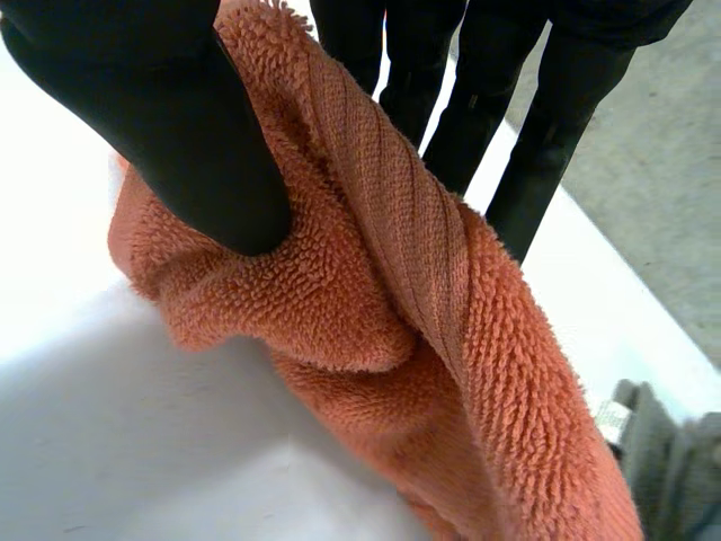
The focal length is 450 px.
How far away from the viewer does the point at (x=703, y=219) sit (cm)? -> 51.8
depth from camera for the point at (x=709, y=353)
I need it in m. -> 0.563
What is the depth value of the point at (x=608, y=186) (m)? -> 0.568
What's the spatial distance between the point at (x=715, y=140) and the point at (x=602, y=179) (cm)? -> 11.9
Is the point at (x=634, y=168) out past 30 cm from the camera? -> yes
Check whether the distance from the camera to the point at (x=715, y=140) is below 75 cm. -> yes
